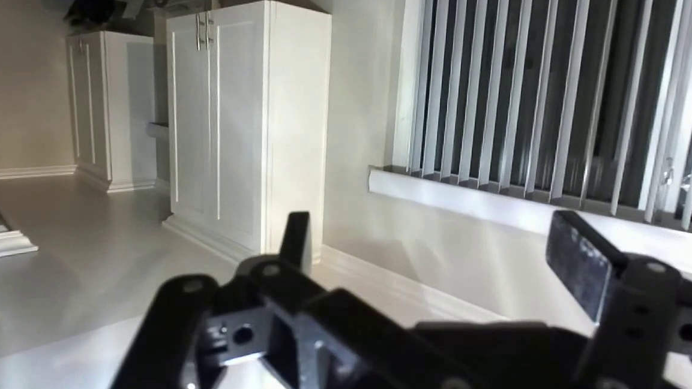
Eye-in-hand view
> Let me know the depth of pixel [328, 198].
6.6 ft
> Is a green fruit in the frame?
No
> If I drew a straight line from pixel [97, 356] to pixel [381, 106], how long would it be?
4.1 ft
> Say the depth of the wall at pixel [444, 258].
5.5 ft
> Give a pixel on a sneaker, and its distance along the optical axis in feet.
Not in this picture
